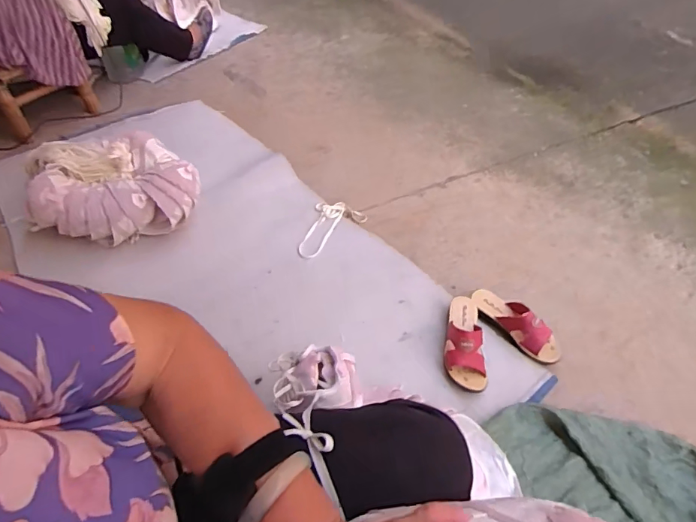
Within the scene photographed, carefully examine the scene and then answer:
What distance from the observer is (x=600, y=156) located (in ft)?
5.155

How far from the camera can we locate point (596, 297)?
1.166 m

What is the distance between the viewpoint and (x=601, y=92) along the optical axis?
6.190 ft

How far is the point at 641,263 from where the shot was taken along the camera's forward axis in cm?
124.8

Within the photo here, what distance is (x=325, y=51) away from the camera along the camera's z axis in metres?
2.032

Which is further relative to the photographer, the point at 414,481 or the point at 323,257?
the point at 323,257

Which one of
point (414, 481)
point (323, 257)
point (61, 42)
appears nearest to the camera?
point (414, 481)

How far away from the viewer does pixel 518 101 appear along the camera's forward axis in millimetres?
1818

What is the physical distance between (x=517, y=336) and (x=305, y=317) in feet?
1.632

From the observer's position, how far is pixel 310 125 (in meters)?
1.636

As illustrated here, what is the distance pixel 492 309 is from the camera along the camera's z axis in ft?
3.451

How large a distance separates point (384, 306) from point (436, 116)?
924 mm

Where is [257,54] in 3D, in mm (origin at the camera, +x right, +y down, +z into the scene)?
(-407, -929, 1964)

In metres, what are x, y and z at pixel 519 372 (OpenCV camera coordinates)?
(0.377, 0.247, 0.976)

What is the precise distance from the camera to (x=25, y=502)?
189mm

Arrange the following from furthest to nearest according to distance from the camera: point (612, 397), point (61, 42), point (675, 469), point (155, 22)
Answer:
point (155, 22)
point (61, 42)
point (612, 397)
point (675, 469)

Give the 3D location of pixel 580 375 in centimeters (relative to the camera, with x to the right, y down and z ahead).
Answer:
(52.5, 25.9, 100.7)

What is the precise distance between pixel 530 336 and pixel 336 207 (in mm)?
633

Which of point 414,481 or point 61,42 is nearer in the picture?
point 414,481

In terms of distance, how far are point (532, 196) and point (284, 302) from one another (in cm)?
86.3

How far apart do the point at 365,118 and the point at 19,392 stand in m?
1.597

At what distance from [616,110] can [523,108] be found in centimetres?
38.1

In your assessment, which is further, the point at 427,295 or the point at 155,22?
the point at 155,22
